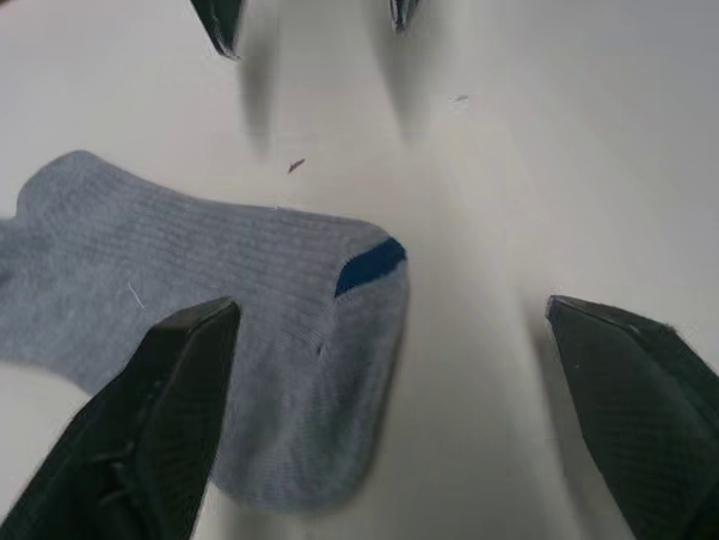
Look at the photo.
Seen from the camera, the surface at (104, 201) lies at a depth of 19.0 centimetres.
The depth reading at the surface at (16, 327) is 17.6 centimetres.
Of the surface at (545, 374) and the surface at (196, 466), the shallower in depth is the surface at (196, 466).
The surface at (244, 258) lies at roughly 15.6 centimetres from the camera.
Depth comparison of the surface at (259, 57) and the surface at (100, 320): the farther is the surface at (259, 57).
